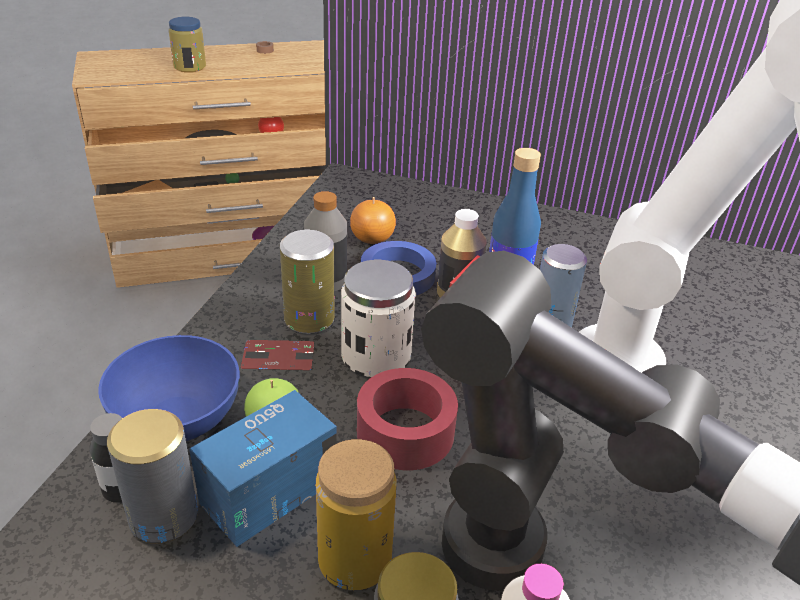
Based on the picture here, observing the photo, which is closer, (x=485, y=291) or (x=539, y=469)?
(x=485, y=291)

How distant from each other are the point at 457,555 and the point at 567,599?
12.3 cm

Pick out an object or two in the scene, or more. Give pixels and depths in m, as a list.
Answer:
- jar [355, 513]: 0.639 m
- can [307, 280]: 0.944 m

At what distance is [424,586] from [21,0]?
4646mm

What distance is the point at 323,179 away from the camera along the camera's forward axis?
1.331m

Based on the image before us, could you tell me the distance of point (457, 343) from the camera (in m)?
0.579

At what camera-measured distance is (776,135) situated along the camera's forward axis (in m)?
0.715

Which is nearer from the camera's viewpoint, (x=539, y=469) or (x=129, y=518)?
(x=539, y=469)

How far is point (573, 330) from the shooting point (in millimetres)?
613

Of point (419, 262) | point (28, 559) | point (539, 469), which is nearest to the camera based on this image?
point (539, 469)

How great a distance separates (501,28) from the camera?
1153 millimetres

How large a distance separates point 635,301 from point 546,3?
506mm

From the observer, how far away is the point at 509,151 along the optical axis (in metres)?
1.261

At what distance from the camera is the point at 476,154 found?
1283 millimetres

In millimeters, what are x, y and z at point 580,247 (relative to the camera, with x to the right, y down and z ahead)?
(279, -81, 1195)

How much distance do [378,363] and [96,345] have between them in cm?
135.4

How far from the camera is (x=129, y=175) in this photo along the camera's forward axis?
6.578 ft

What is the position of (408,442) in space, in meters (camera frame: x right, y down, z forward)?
(0.009, 0.147, 0.801)
